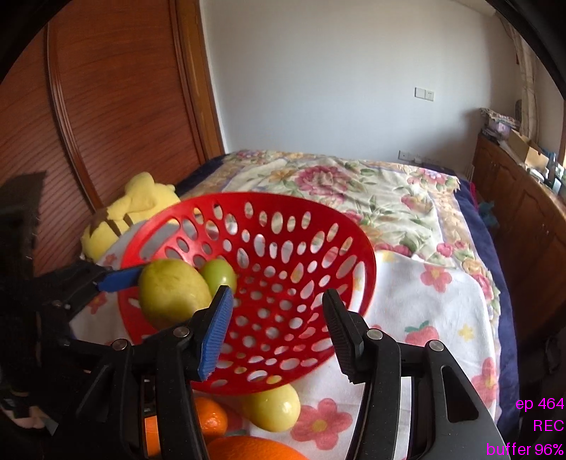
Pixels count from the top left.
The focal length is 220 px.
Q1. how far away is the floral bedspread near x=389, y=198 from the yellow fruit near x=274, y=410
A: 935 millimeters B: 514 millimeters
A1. A

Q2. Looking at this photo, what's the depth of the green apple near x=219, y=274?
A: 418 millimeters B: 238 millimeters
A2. B

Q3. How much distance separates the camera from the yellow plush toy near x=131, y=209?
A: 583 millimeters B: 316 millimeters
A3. A

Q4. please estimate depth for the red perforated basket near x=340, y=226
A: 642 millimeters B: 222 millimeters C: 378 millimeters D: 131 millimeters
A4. B

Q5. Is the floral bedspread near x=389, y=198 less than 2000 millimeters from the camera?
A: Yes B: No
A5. A

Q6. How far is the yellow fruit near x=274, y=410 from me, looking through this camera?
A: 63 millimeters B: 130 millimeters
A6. B

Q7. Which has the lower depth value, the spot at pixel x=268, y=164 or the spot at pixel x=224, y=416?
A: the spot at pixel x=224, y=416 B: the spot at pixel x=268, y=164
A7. A

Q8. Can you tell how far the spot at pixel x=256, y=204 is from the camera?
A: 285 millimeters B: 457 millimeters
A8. A

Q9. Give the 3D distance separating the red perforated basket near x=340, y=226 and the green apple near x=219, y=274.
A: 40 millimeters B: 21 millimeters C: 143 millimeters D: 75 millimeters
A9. C

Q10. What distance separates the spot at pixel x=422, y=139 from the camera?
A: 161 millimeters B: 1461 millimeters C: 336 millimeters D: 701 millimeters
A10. B

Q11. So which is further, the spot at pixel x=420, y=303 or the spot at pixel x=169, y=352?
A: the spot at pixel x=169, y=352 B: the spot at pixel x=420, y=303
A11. B

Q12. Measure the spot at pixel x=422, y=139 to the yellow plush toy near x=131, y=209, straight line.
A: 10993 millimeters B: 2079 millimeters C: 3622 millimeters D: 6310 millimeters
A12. B

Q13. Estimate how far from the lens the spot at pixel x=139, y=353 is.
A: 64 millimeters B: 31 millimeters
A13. A

